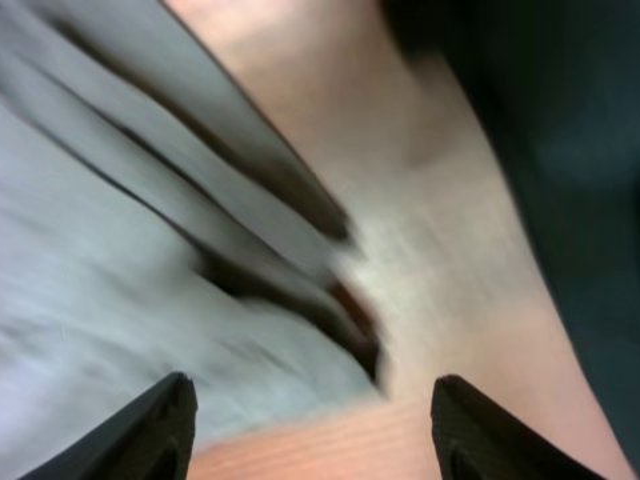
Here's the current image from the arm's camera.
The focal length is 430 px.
| the surface at [335, 304] range from camera | 15cm |
| the surface at [51, 414] z distance from camera | 21cm |
| depth of the surface at [232, 242] | 14cm |
| depth reading for the surface at [362, 240] | 14cm |
